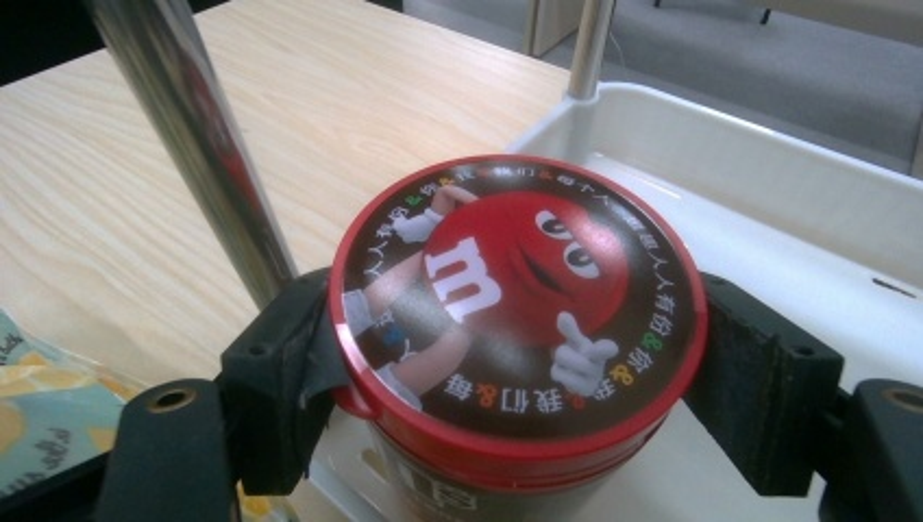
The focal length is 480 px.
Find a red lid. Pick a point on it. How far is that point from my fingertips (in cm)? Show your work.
Where the fingertips would meet: at (498, 288), depth: about 11.2 cm
Red lid: at (517, 294), depth: about 7.9 cm
Forward = object depth - fingertip depth = 7.9 - 11.2 = -3.3 cm
Right of the fingertips: about 0.1 cm
Down from the fingertips: about -0.1 cm
Straight-line distance = sqrt(forward^2 + right^2 + down^2) = sqrt((-3.3)^2 + 0.1^2 + (-0.1)^2) = 3.3 cm
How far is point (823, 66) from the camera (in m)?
1.659
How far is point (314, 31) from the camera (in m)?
0.412
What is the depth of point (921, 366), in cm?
18.0
